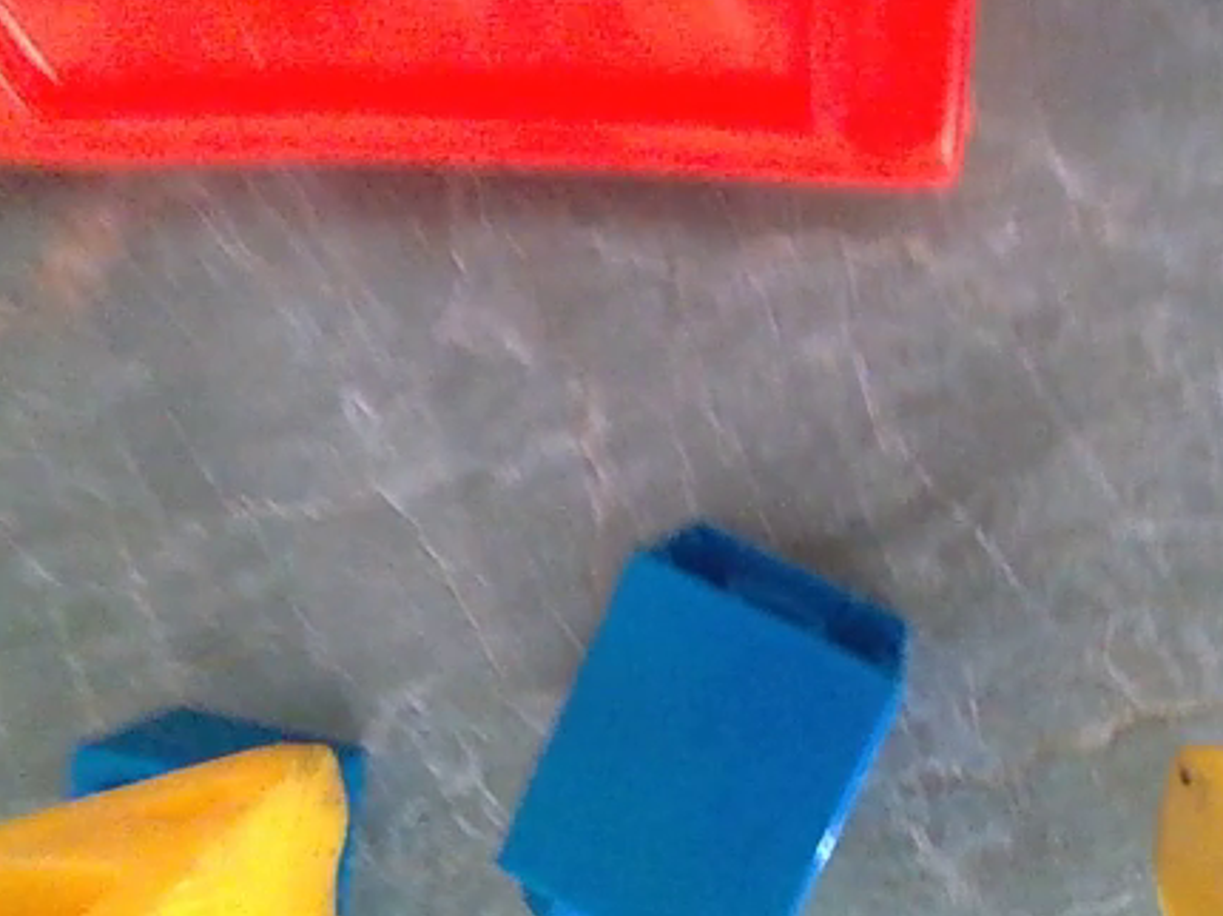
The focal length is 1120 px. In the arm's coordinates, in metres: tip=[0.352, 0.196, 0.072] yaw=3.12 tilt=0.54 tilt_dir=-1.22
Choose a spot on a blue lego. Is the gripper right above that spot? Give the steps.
Blue lego: at (715, 741)
Where the gripper would land: (795, 733)
Offset right in the picture ≈ -0.008 m
Offset up in the picture ≈ -0.001 m
Picture right, in the arm's axes = (cos(yaw), sin(yaw)) = (cos(3.12), sin(3.12)) = (-1.000, 0.022)
Picture up, in the arm's axes = (-sin(yaw), cos(yaw)) = (-0.022, -1.000)
Move = offset right · picture right + offset up · picture up = -0.008 · (-1.000, 0.022) + (-0.001) · (-0.022, -1.000) = (0.008, 0.001) m
Goal = tip + move = (0.352, 0.196) + (0.008, 0.001) = (0.360, 0.197) m
Distance to move = √(0.008² + 0.001²) = 0.008 m
Lined up (within 0.02 m)? 0.008 < 0.02, so yes
